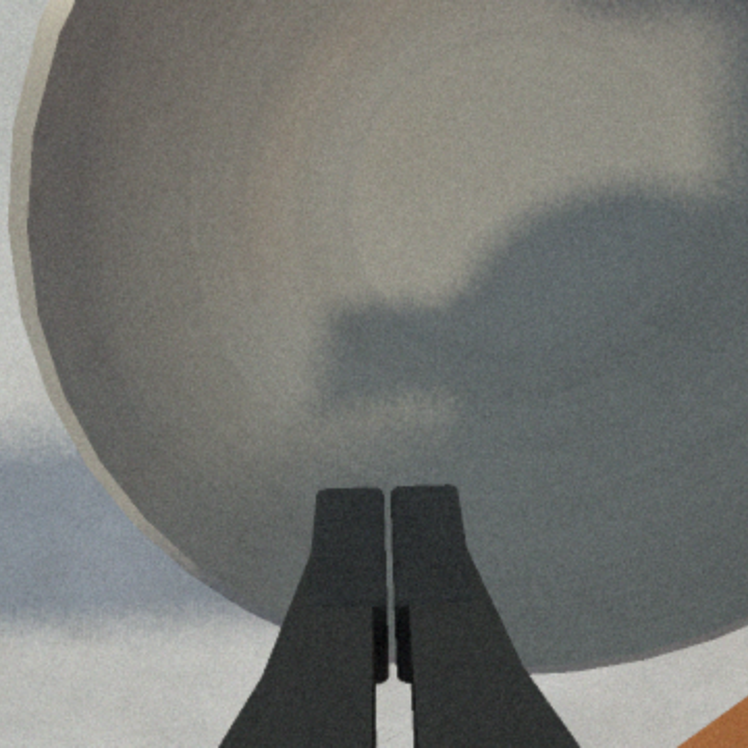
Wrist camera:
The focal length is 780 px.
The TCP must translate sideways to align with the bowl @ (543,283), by 4.2 centimeters to the right.
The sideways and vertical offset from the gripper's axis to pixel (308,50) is 1.5 centimeters to the left and 6.1 centimeters up.
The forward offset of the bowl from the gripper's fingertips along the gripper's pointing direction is 8.7 centimeters.
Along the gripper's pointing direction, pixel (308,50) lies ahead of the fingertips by 7.7 centimeters.
